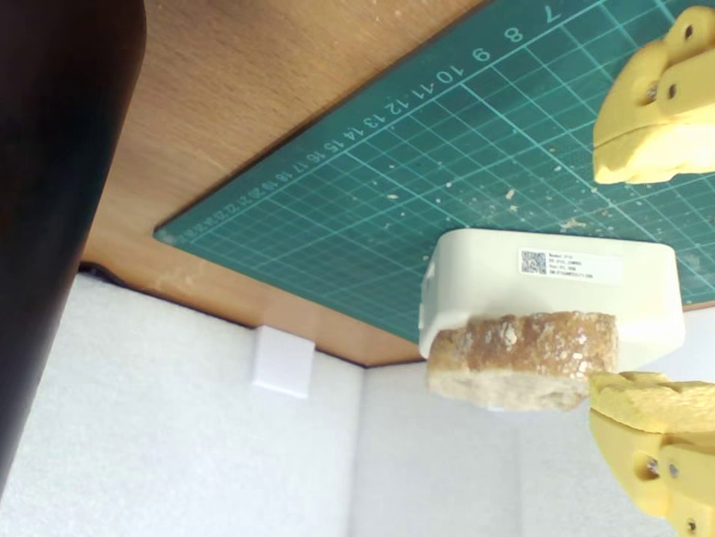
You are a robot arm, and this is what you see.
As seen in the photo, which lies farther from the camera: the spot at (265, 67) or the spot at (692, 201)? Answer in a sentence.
The spot at (692, 201) lies farther out.
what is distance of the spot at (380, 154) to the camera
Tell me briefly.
Roughly 30.3 centimetres from the viewpoint.
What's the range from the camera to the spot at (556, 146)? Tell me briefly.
28.6 centimetres, roughly.
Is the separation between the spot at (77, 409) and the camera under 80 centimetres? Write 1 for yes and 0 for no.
1
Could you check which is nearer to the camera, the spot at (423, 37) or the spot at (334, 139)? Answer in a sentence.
I'd say the spot at (423, 37).
